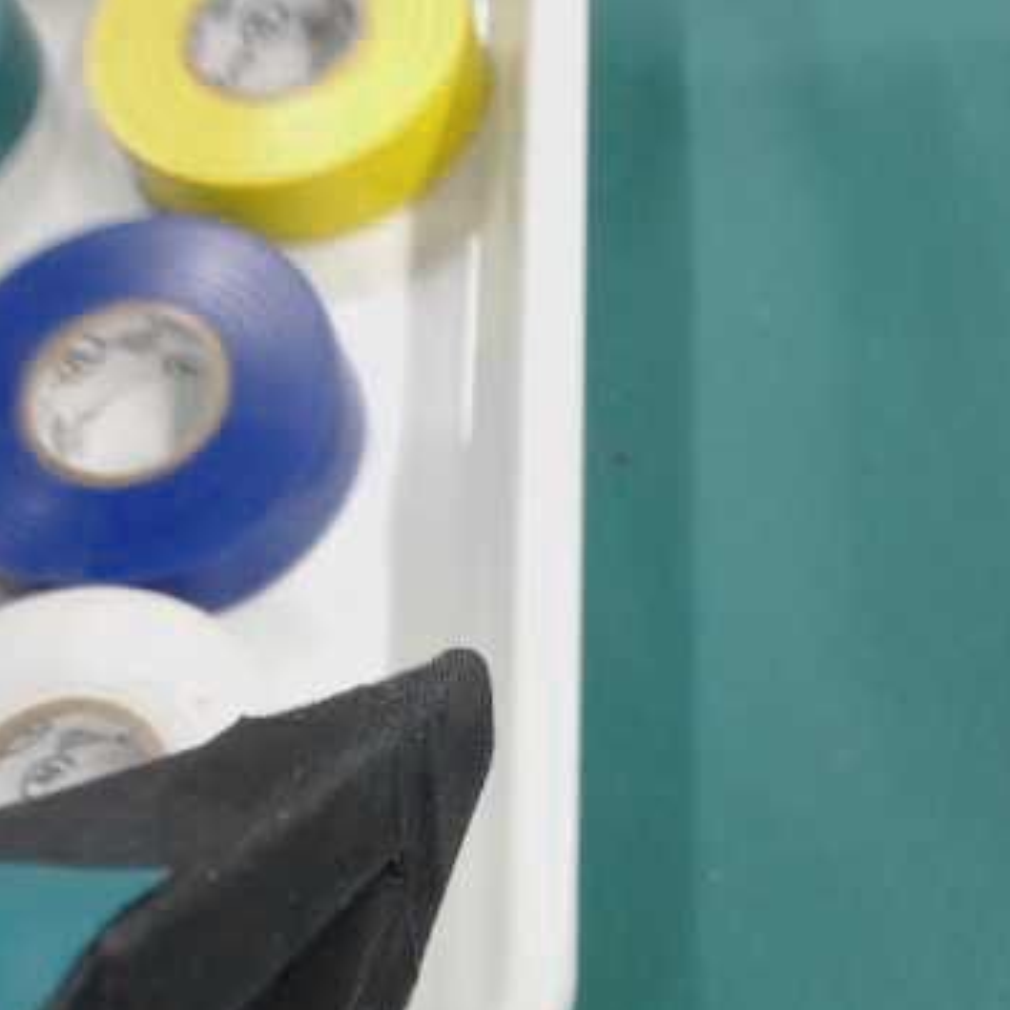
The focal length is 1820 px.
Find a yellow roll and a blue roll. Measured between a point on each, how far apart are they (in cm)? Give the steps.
Yellow roll: pixel (290, 92), depth ≈ 33.9 cm
Blue roll: pixel (144, 413), depth ≈ 33.4 cm
Gap in the image plane ≈ 6.6 cm
Depth gap = 33.9 − 33.4 = 0.5 cm
Straight-line distance = √(gap in the image plane² + depth gap²) = √(6.6² + 0.5²) = 6.6 cm
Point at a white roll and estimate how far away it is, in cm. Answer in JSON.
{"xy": [72, 685], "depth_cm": 29.1}
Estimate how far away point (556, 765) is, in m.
0.257
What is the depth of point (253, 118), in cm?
33.7
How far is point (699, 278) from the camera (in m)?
0.340
